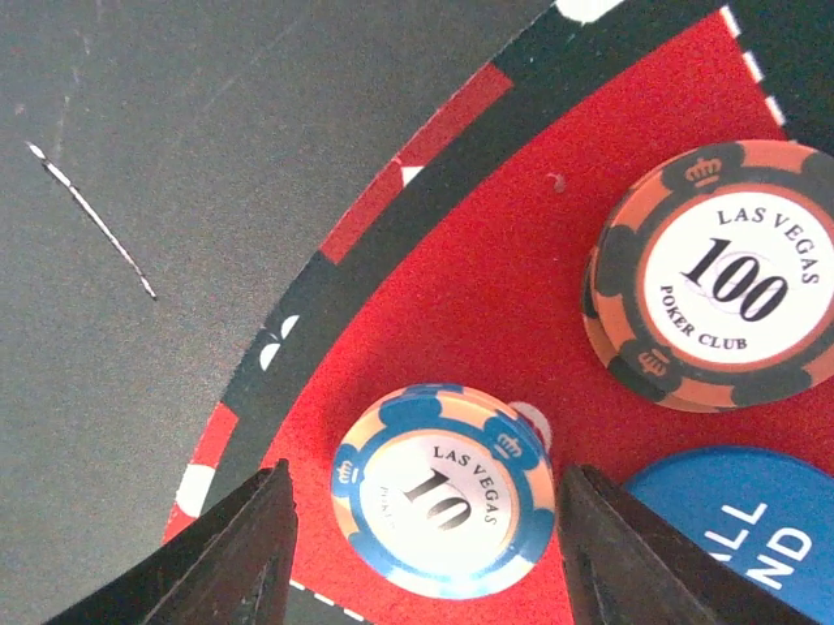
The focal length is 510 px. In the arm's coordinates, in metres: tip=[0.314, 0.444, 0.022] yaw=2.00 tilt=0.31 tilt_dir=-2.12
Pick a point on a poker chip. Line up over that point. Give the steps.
Poker chip: at (445, 488)
Where the gripper would land: (426, 491)
Offset right in the image ≈ 0.004 m
Offset up in the image ≈ 0.005 m
Image right, in the arm's axes = (cos(yaw), sin(yaw)) = (cos(2.00), sin(2.00)) = (-0.416, 0.909)
Image up, in the arm's axes = (-sin(yaw), cos(yaw)) = (-0.909, -0.416)
Move = offset right × image right + offset up × image up = 0.004 × (-0.416, 0.909) + 0.005 × (-0.909, -0.416) = (-0.006, 0.002) m
Goal = tip + move = (0.314, 0.444) + (-0.006, 0.002) = (0.308, 0.446) m
Distance to move = √((-0.006)² + 0.002²) = 0.006 m
Lined up before moving (within 0.02 m)? 0.006 < 0.02, so yes
